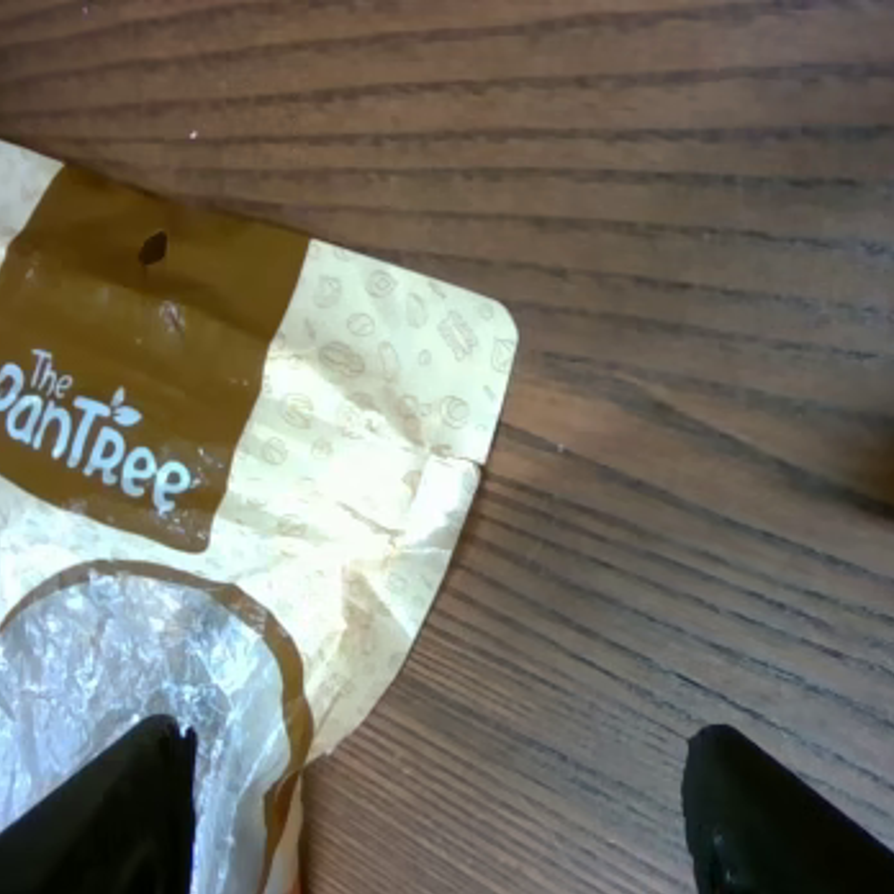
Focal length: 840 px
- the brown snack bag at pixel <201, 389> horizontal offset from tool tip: Left by 5 centimeters.
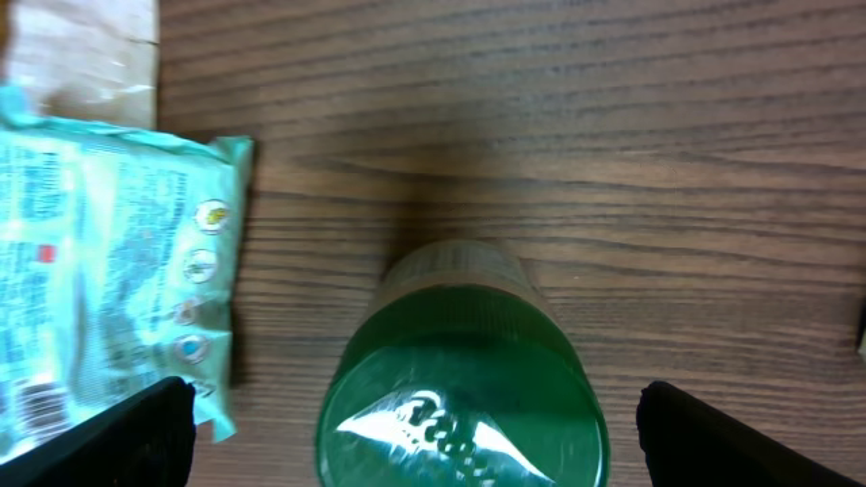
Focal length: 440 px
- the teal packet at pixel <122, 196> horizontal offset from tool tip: Left by 9 centimeters.
